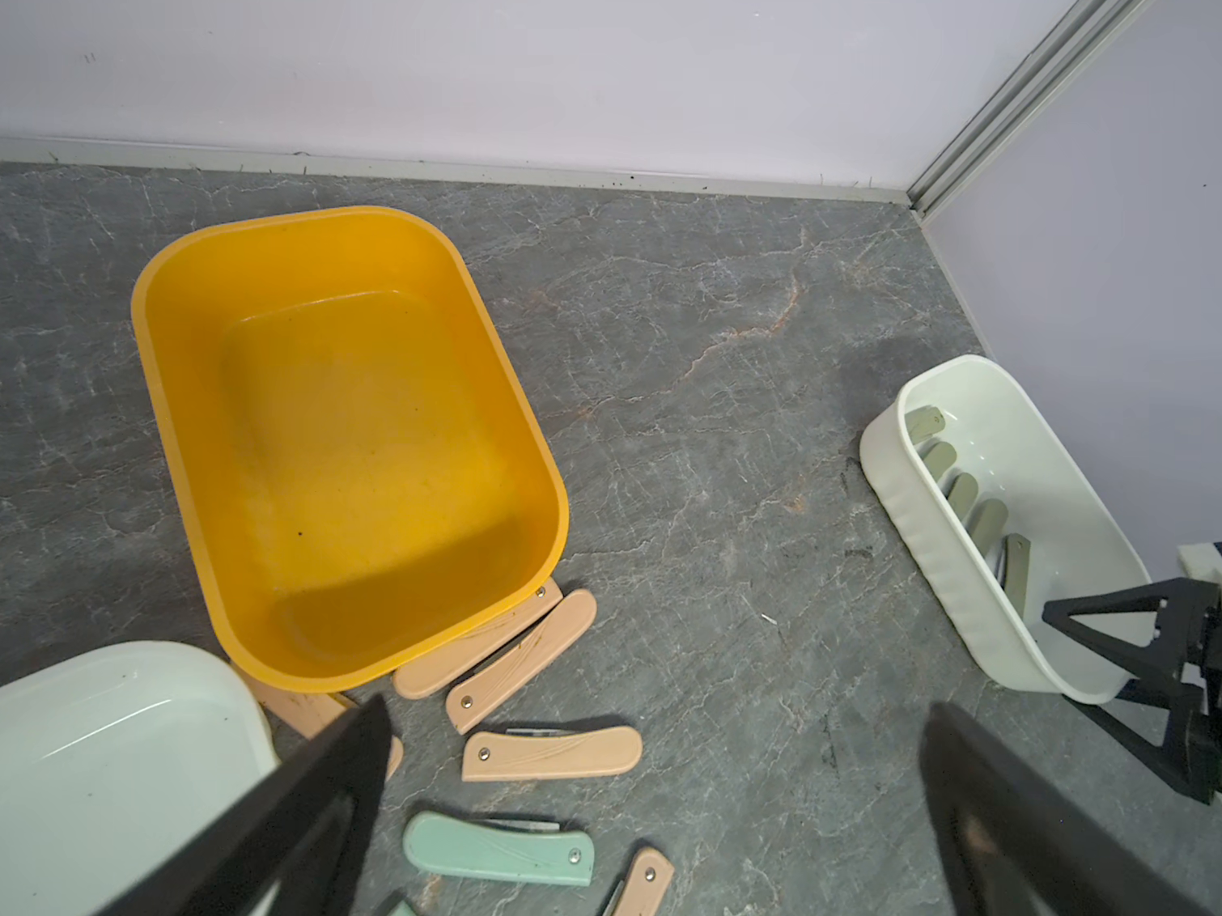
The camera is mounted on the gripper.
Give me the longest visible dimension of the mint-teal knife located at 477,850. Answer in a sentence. The object referred to as the mint-teal knife located at 477,850 is roughly 3.8 in long.
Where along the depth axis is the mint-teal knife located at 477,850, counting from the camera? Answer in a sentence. The camera depth at the mint-teal knife located at 477,850 is 10.8 in.
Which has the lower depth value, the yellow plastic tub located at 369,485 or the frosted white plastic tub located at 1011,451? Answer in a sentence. For the yellow plastic tub located at 369,485 versus the frosted white plastic tub located at 1011,451, closer to the camera is the yellow plastic tub.
